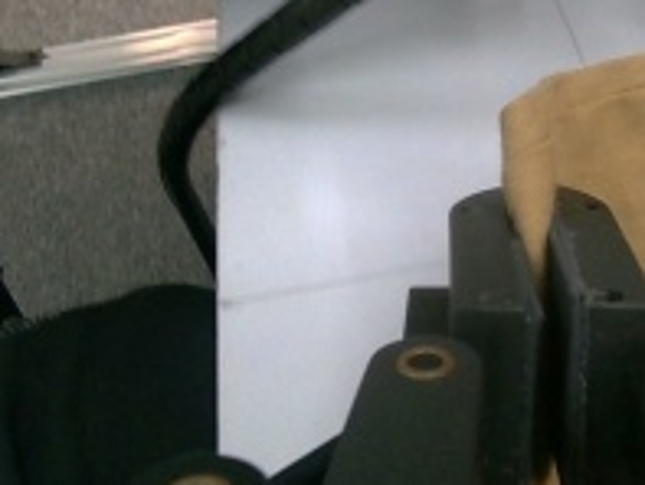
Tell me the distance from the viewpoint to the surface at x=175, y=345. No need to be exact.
around 28 cm

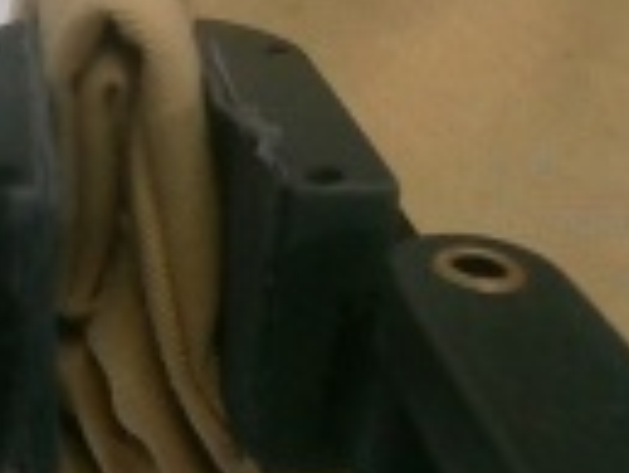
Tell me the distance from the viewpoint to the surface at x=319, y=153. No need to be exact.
around 9 cm

